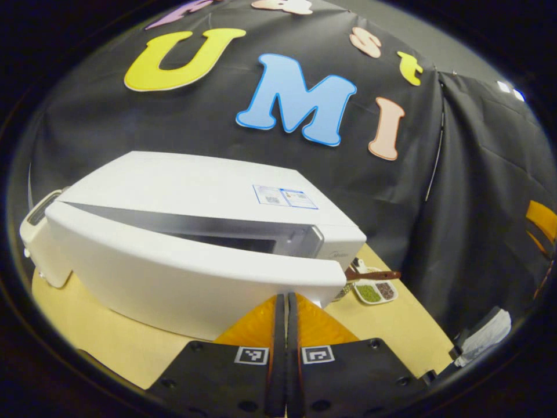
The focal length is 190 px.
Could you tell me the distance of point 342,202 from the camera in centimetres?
69.1

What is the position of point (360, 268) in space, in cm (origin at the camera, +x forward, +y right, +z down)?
(52.4, 26.2, 21.5)

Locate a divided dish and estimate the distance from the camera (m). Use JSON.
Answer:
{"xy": [376, 292], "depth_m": 0.443}

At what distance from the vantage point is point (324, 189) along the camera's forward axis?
65.1 centimetres

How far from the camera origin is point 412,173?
699mm

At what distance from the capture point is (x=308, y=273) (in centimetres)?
13.8

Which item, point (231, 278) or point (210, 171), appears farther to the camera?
point (210, 171)

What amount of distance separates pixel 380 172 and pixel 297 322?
2.472 feet

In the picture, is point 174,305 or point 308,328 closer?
point 308,328

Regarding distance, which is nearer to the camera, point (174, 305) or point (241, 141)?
point (174, 305)

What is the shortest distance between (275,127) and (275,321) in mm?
546

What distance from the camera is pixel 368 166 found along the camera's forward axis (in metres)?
0.648

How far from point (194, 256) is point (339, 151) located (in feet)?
2.004

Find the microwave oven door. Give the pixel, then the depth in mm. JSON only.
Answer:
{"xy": [191, 278], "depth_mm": 116}

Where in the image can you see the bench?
(104,342)

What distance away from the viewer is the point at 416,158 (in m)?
0.678

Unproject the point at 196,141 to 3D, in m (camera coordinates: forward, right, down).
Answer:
(0.451, -0.227, -0.214)

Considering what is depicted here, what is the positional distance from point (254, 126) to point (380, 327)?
719 millimetres

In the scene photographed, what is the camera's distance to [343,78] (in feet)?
1.527

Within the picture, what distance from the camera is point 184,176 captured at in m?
0.257
